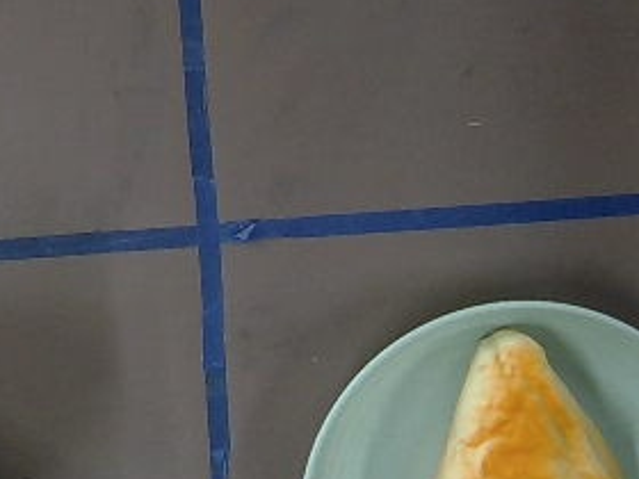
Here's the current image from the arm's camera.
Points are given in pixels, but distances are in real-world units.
| dist the spot at pixel (165,210) to the spot at pixel (281,222) | 5 centimetres |
| the spot at pixel (281,222) z-depth | 49 centimetres |
| depth reading for the spot at pixel (165,210) | 48 centimetres |
| the spot at pixel (364,318) depth (from camera) | 50 centimetres |
